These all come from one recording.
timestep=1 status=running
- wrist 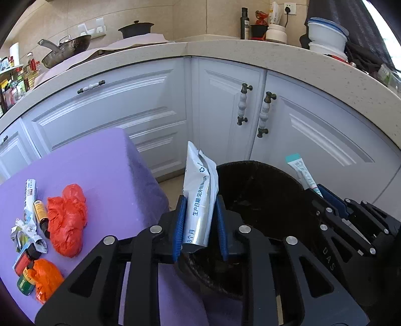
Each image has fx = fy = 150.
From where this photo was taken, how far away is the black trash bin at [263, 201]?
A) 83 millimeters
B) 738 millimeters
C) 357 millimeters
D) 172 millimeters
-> C) 357 millimeters
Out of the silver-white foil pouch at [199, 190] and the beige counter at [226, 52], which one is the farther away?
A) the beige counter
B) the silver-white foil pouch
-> A) the beige counter
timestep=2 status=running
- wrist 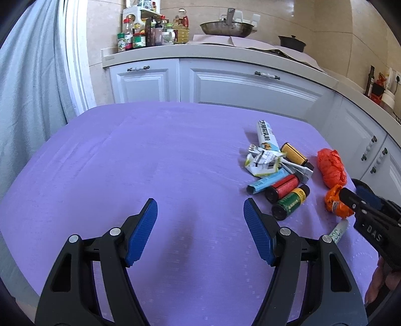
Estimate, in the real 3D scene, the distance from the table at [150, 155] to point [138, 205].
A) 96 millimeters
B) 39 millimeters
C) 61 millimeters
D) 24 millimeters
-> A) 96 millimeters
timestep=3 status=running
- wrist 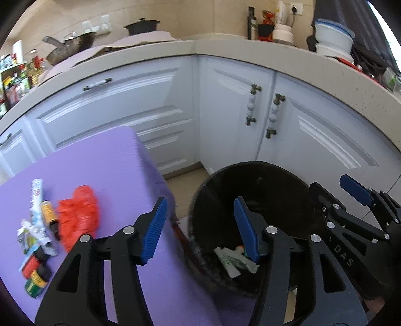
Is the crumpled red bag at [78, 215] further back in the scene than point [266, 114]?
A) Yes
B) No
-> B) No
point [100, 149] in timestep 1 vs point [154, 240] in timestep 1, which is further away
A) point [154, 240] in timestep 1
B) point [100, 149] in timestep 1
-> B) point [100, 149] in timestep 1
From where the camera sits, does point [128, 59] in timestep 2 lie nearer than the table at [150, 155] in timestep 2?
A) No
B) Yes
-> A) No
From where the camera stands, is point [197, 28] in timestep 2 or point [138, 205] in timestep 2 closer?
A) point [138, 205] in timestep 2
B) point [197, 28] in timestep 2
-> A) point [138, 205] in timestep 2
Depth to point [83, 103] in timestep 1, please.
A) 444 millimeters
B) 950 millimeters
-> A) 444 millimeters
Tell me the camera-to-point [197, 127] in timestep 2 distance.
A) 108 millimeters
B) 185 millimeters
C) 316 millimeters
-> C) 316 millimeters
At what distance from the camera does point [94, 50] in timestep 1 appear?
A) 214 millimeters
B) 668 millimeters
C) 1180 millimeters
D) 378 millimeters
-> D) 378 millimeters
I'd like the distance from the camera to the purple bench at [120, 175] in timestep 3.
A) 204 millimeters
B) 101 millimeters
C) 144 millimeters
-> A) 204 millimeters
